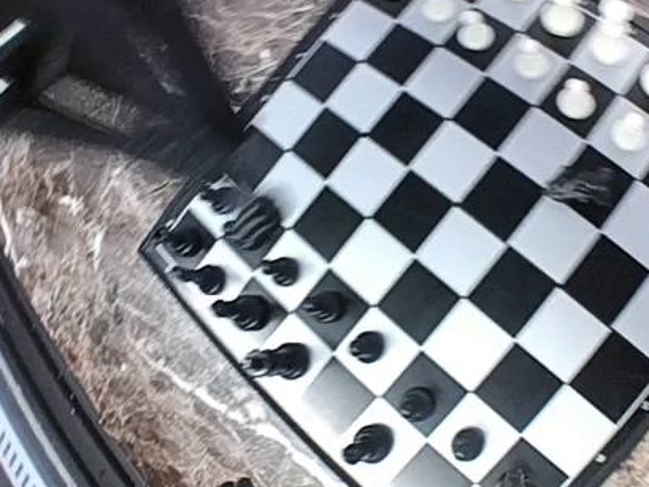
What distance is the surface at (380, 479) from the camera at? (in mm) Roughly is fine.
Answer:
248mm
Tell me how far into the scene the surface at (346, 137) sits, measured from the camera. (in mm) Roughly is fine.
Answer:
287mm
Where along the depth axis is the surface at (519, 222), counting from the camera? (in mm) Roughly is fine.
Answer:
244mm
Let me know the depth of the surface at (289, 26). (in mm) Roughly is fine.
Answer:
338mm
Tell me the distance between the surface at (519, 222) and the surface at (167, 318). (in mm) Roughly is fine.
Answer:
218mm
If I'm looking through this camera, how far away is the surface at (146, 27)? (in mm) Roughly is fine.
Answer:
113mm
